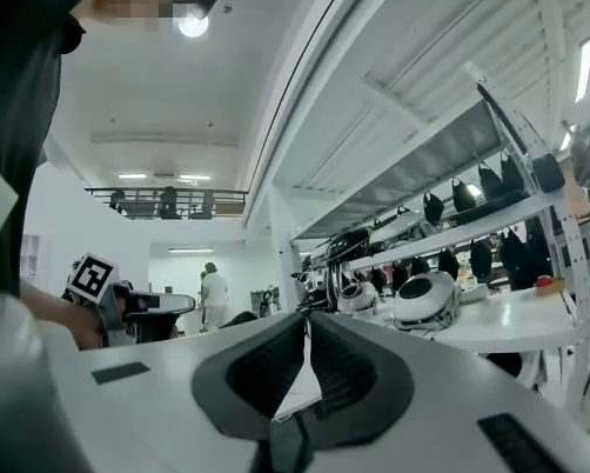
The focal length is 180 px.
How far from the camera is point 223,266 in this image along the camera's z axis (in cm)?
506.7

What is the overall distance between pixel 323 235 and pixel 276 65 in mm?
3257

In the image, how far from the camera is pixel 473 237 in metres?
0.43

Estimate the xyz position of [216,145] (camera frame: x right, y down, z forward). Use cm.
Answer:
(-270.8, -306.5, 545.0)

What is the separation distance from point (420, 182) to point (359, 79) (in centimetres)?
87.9

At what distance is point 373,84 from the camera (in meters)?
1.10

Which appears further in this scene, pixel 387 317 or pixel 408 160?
pixel 387 317

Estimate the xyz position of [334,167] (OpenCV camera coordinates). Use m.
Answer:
(0.574, -1.018, 2.477)

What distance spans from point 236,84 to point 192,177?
4.12 metres

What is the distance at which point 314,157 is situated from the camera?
218.9cm

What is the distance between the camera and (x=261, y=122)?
3.83 m

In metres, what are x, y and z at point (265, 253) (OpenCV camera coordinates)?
(-0.957, 0.544, 5.669)

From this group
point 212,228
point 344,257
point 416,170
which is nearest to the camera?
point 416,170

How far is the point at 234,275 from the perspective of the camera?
5121mm

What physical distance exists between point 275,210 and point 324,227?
0.71 m

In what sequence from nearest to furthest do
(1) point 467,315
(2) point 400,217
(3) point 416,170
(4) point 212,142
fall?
(1) point 467,315 < (3) point 416,170 < (2) point 400,217 < (4) point 212,142

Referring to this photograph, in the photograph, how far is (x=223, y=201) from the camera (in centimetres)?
490.8

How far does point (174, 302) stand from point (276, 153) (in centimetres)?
205.5

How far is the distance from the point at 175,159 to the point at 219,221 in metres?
3.52

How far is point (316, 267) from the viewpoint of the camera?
1.40 meters

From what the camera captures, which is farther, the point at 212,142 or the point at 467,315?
the point at 212,142

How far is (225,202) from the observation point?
4.74 meters

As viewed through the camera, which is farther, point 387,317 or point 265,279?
point 265,279
